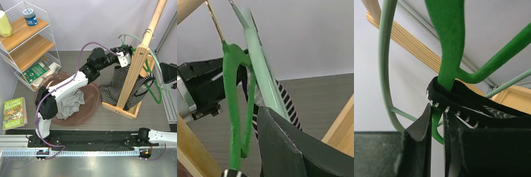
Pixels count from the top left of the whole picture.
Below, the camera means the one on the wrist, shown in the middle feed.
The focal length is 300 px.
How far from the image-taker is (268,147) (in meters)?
0.125

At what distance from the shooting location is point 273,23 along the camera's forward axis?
0.842 meters

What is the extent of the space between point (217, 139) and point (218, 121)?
0.236 feet

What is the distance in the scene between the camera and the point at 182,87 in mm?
294

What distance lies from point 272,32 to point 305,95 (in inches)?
8.09

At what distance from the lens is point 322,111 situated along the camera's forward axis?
2.749 ft

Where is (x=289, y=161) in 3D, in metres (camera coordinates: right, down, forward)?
(0.007, 0.023, 0.095)

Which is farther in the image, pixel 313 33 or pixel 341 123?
pixel 313 33

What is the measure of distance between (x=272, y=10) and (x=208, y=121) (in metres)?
0.402

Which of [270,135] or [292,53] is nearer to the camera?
[270,135]

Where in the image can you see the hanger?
(234, 125)

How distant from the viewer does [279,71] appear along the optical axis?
3.192 ft

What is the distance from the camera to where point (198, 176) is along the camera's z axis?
0.254 meters

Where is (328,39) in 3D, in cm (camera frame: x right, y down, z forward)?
(16.8, -13.5, 85.3)

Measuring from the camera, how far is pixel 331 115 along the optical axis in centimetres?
81.8

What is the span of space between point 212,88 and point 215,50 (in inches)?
24.17

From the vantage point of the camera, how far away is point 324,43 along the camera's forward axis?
2.843ft

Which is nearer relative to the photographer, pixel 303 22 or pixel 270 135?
pixel 270 135
